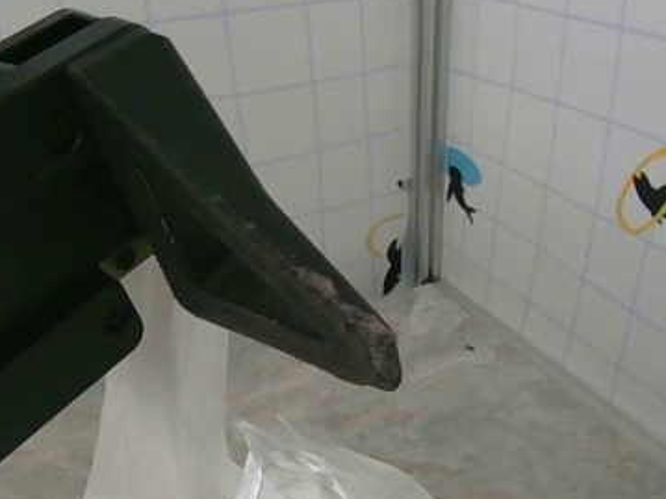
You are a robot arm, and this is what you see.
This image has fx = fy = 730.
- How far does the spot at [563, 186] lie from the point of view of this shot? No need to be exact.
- Around 77 cm
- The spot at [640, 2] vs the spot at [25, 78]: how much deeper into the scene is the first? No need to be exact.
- Around 50 cm
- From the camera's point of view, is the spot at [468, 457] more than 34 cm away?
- Yep
